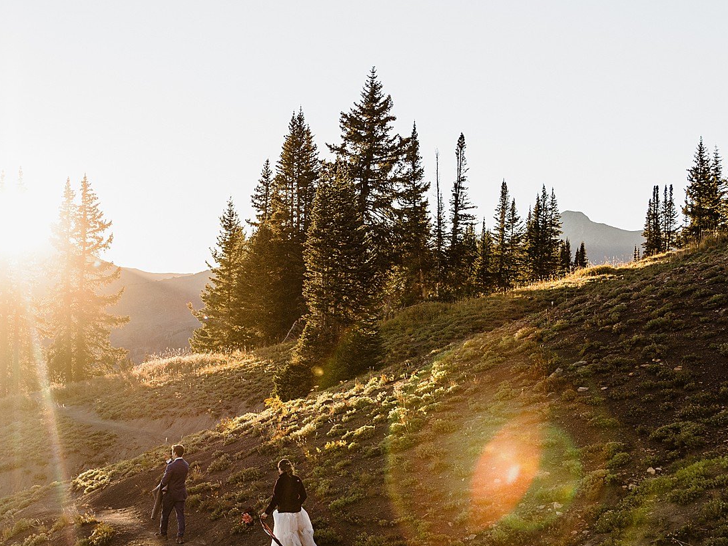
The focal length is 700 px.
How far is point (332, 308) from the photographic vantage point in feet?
129

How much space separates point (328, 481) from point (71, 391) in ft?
115

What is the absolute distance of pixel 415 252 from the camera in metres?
51.1

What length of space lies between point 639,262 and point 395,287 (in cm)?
1626

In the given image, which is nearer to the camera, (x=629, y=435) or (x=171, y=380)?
(x=629, y=435)

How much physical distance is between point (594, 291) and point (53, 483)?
85.5ft

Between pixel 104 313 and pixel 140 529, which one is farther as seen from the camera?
pixel 104 313

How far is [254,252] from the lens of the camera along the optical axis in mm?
50561

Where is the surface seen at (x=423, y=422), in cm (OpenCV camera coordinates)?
(178, 488, 2240)

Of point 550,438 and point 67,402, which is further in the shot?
point 67,402

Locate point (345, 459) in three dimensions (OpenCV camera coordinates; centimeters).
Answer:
(-64, 573, 2080)

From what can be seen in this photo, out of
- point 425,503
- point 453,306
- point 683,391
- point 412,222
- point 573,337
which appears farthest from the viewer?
point 412,222

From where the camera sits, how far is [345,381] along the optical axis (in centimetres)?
3142

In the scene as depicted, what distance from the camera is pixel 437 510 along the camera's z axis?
1705 cm

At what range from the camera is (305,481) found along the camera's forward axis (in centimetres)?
1976

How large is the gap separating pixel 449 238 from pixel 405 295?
1006 centimetres

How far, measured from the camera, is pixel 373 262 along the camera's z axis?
151 feet

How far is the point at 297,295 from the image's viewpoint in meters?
50.9

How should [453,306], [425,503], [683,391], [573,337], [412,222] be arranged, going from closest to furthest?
[425,503]
[683,391]
[573,337]
[453,306]
[412,222]

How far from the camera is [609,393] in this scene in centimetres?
2129

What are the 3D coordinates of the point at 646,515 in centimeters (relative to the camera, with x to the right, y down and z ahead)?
(573, 511, 1494)

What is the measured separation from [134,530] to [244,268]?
33.4 m

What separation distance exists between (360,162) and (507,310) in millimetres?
16774
